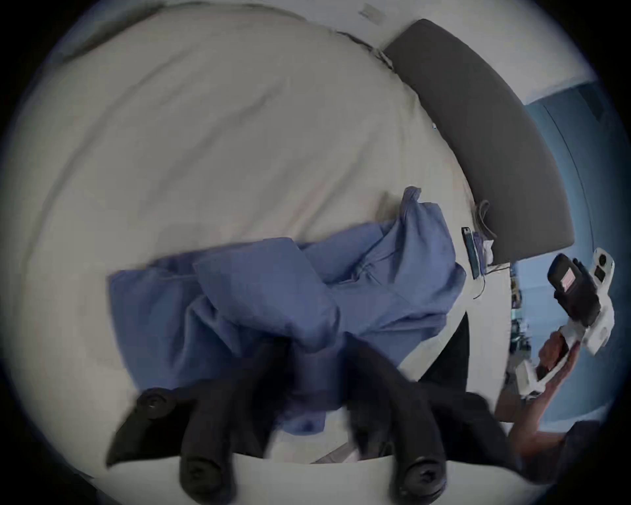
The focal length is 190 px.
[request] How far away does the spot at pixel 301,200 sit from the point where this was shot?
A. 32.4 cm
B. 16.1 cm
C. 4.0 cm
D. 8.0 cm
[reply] B
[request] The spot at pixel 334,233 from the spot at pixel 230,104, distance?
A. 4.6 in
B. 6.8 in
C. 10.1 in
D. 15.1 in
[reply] B
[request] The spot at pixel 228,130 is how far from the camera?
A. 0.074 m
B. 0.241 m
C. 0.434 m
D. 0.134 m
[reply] D
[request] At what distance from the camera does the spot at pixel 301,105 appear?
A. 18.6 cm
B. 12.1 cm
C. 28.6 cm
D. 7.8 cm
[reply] A
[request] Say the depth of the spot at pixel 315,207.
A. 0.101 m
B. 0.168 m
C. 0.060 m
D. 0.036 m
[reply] B
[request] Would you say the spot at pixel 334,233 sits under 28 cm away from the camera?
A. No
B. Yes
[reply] B
